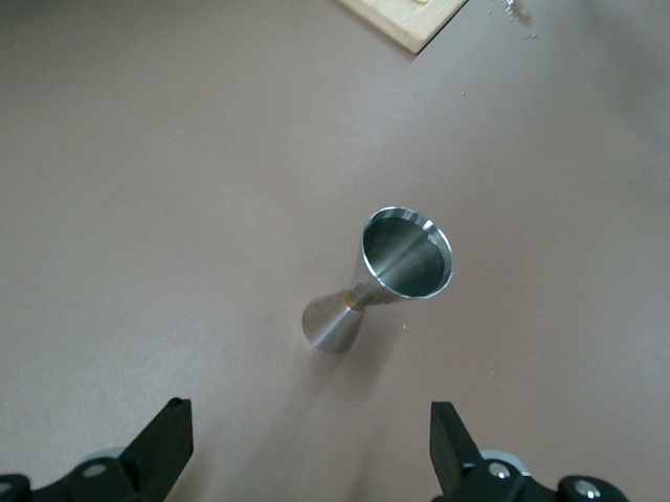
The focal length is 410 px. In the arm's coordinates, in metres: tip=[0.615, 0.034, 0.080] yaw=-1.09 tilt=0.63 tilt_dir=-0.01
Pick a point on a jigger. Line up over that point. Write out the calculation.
Jigger: at (403, 264)
Going straight down, the gripper lands at: (274, 423)
Error right in the image ≈ 0.049 m
Error up in the image ≈ 0.073 m
Image right, in the arm's axes = (cos(yaw), sin(yaw)) = (cos(-1.09), sin(-1.09)) = (0.462, -0.887)
Image up, in the arm's axes = (-sin(yaw), cos(yaw)) = (0.887, 0.462)
Move = error right × image right + error up × image up = 0.049 × (0.462, -0.887) + 0.073 × (0.887, 0.462) = (0.087, -0.010) m
New position = tip + move = (0.615, 0.034) + (0.087, -0.010) = (0.702, 0.024) m
Distance to move = √(0.087² + (-0.010)²) = 0.088 m
Already lined up (within 0.02 m)? 0.088 ≥ 0.02, so no
